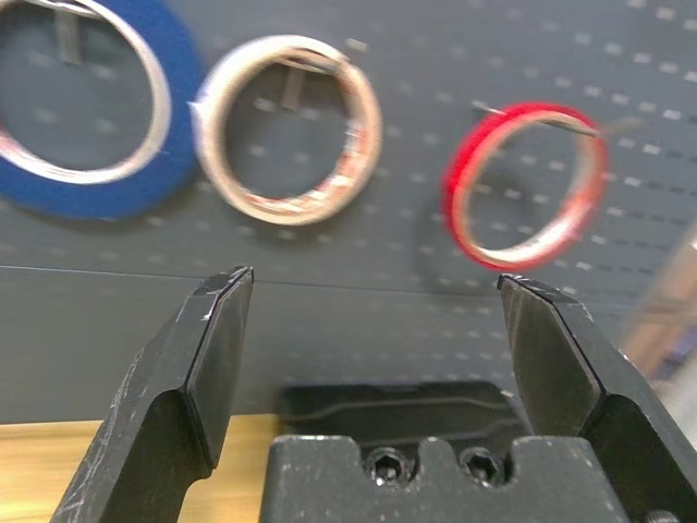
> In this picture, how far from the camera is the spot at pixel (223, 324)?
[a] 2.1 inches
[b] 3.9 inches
b
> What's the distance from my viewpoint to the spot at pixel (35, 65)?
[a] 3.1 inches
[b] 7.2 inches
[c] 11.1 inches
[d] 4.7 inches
b
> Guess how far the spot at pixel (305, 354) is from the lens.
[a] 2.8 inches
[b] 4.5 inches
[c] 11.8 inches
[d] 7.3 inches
c
